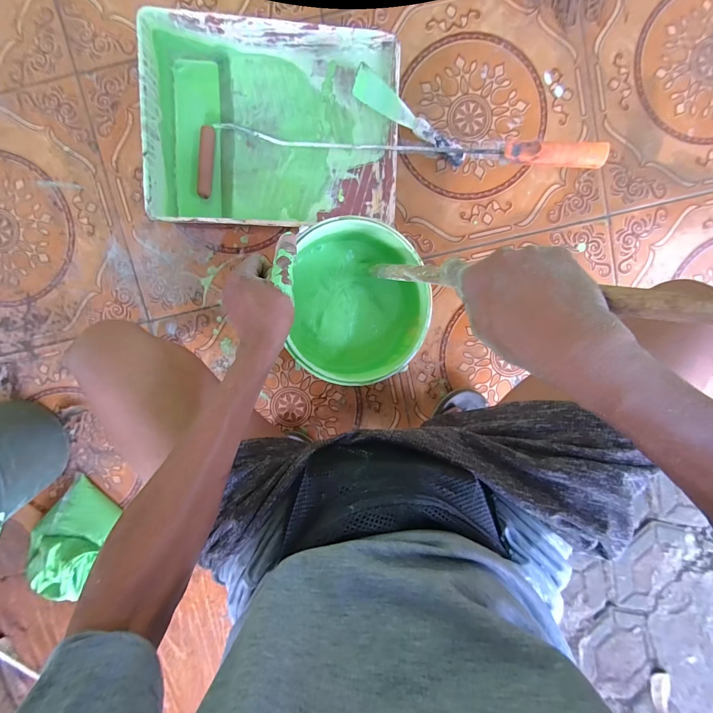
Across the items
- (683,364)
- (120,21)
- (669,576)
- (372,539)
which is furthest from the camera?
(669,576)

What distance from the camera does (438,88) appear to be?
0.52 metres

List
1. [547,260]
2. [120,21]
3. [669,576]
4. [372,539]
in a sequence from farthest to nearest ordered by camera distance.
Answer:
[669,576], [120,21], [372,539], [547,260]

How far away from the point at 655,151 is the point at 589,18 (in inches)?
9.36

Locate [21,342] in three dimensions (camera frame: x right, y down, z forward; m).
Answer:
(-0.583, -0.025, 0.565)

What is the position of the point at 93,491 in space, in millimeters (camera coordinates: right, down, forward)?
(-480, 245, 595)

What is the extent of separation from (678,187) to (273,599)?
81.9cm

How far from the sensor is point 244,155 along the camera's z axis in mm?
514

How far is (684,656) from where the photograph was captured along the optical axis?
2.275 ft

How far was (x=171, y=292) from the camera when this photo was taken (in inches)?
21.92

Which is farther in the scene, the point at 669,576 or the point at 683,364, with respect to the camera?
the point at 669,576

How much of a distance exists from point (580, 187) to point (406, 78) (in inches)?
13.39

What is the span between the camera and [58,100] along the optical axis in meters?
0.52

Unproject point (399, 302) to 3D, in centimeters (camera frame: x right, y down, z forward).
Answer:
(6.1, -7.7, 45.2)

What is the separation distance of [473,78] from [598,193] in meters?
0.28

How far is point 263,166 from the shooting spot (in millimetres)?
513

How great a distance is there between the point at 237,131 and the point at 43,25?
0.35 meters

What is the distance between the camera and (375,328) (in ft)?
1.50

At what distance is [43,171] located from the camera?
53.0 cm

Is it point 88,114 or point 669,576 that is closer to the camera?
point 88,114

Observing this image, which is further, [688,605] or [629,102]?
[688,605]

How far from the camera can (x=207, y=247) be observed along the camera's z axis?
54.5cm

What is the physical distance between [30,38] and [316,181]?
0.51 meters
